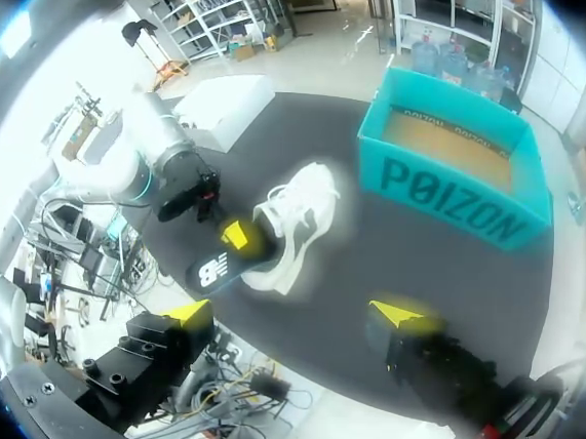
Which sits closer to the camera, the spot at pixel column 188, row 53 or the spot at pixel column 278, row 63, in this frame?
spot at pixel column 278, row 63

I'm wondering how far the spot at pixel column 267, row 294 is from the spot at pixel column 241, row 114. Give it in cm.
52.2

How far from the spot at pixel column 364, row 106 is the spot at pixel column 278, row 63, in cm?
255.8

Is the gap between the camera and the spot at pixel column 279, row 85 smaller than 380 centimeters?
Yes.

